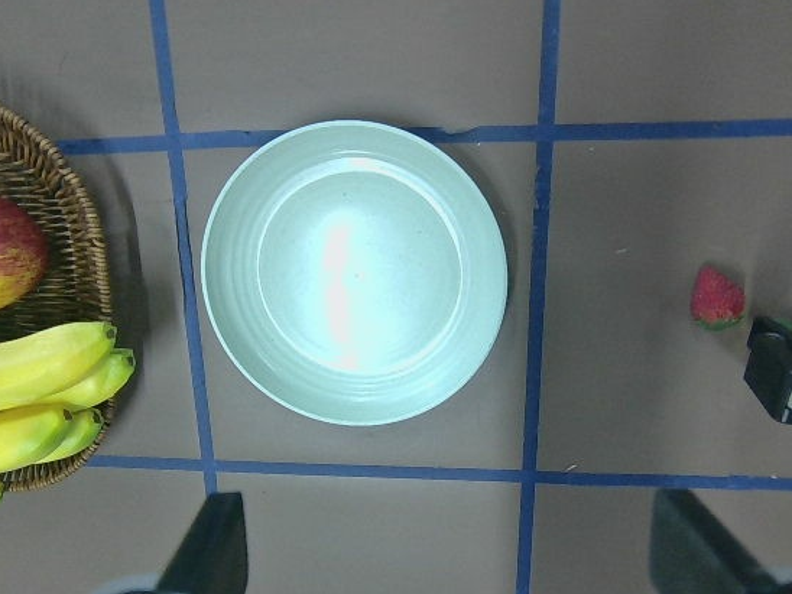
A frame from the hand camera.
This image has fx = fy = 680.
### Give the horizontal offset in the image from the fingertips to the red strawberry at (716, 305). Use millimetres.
right: 174 millimetres

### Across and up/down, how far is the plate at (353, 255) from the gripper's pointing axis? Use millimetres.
left: 48 millimetres / up: 33 millimetres

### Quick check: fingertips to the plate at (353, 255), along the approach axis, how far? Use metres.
approximately 0.297 metres

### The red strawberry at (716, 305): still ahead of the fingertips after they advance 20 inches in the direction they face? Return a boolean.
false

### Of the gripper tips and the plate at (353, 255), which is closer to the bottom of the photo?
the gripper tips

